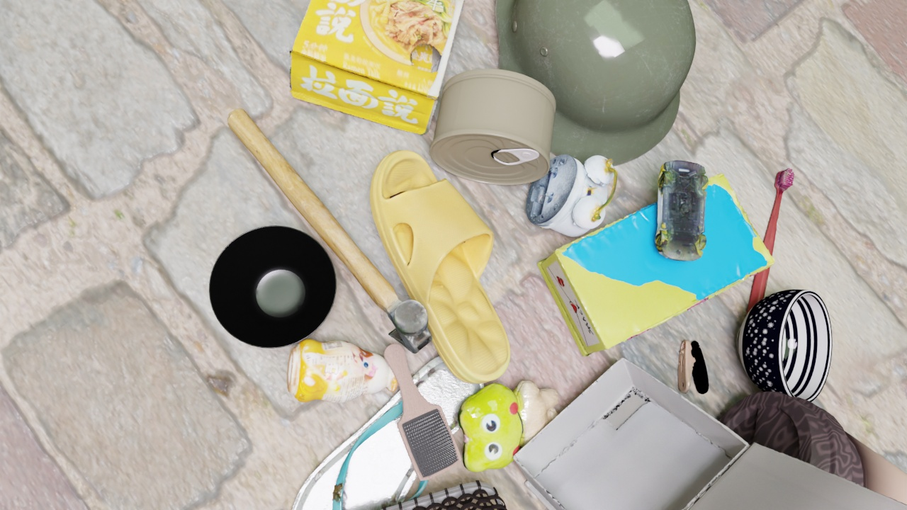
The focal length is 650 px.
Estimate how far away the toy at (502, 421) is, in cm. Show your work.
Opposite edges: (458, 414), (556, 413)
Real span: about 10.1 cm
Apparent span = sqrt((556 - 458)^2 + (414 - 413)^2) = 98 px
Distance = focal length * real span / apparent span = 650 * 10.1 / 98 = 67.0 cm
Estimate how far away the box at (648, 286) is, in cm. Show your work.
Opposite edges: (559, 310), (747, 216)
Real span: about 23.0 cm
Apparent span = sqrt((747 - 559)^2 + (310 - 216)^2) = 210 px
Distance = focal length * real span / apparent span = 650 * 23.0 / 210 = 71.2 cm
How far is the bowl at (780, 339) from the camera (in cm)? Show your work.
Opposite edges: (791, 289), (791, 396)
Real span: about 11.6 cm
Apparent span = 396 - 289 = 107 px
Distance = focal length * real span / apparent span = 650 * 11.6 / 107 = 70.5 cm
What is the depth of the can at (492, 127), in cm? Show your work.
Opposite edges: (435, 126), (553, 126)
Real span: about 12.6 cm
Apparent span = 553 - 435 = 118 px
Distance = focal length * real span / apparent span = 650 * 12.6 / 118 = 69.4 cm
